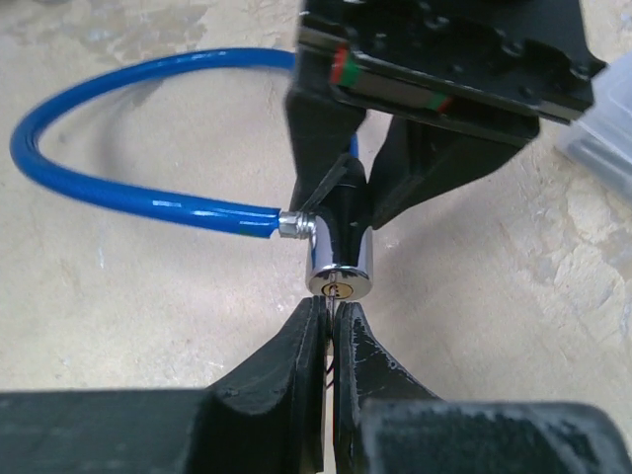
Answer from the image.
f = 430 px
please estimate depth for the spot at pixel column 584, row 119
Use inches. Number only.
8.4
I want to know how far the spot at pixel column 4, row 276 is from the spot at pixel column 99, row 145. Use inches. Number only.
3.9
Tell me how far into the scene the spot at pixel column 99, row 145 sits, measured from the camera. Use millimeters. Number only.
302
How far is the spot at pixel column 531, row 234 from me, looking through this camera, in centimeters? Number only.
22.4
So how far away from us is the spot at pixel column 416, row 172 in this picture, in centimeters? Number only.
13.8
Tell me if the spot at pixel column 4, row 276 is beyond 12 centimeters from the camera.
Yes
